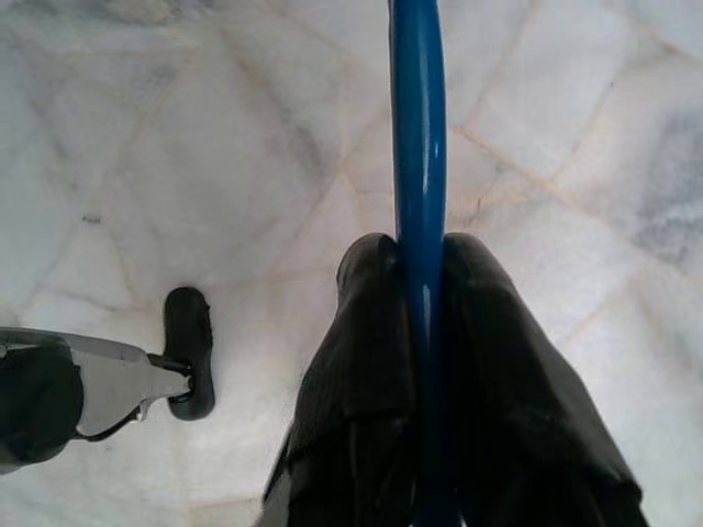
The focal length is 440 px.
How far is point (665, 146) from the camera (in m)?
0.604
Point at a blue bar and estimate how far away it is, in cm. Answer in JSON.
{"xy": [415, 37], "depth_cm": 7.9}
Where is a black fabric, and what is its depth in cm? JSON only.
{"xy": [40, 379], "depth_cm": 31.6}
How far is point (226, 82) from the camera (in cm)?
65.1
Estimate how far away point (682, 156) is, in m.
0.602
